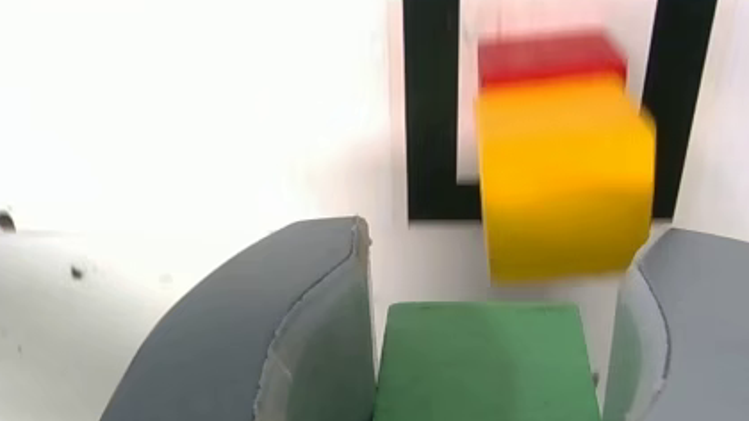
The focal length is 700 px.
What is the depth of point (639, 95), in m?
0.23
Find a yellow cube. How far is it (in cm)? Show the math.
Location: (566, 189)
Endpoints: (482, 185), (653, 170)
Apparent size = sqrt((653 - 482)^2 + (185 - 170)^2) = 172 px
Real size: about 3.9 cm
Distance from the camera = focal length * real size / apparent size = 700 * 3.9 / 172 = 15.9 cm
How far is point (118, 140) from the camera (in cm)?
25.8
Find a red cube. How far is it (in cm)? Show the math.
Location: (548, 56)
Endpoints: (478, 60), (624, 56)
Apparent size = sqrt((624 - 478)^2 + (60 - 56)^2) = 146 px
Real size: about 4.1 cm
Distance from the camera = focal length * real size / apparent size = 700 * 4.1 / 146 = 19.7 cm
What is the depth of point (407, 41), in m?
0.23
